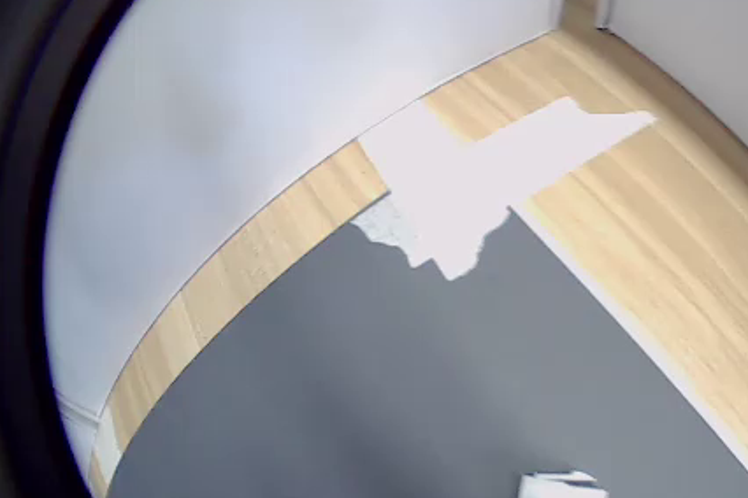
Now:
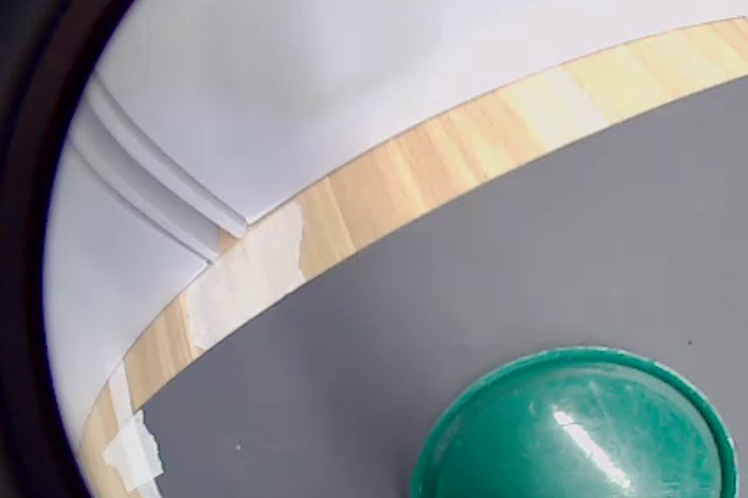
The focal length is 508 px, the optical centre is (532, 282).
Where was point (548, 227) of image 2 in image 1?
[179, 438]
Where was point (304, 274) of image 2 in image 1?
[120, 451]
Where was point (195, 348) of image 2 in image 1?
[107, 481]
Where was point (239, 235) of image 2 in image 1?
[98, 421]
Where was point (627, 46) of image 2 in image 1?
[220, 252]
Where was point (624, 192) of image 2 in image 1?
[207, 411]
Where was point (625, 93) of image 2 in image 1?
[210, 312]
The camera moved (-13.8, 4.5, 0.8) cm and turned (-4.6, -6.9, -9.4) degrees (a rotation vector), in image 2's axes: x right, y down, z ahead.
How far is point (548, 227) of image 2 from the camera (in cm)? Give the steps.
Same point in image 1: (179, 438)
Lens distortion: too large to triangulate
Depth by eye ≈ 14.2 cm
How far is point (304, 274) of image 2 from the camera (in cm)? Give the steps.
Same point in image 1: (120, 451)
Lens distortion: too large to triangulate
Depth by eye ≈ 13.9 cm
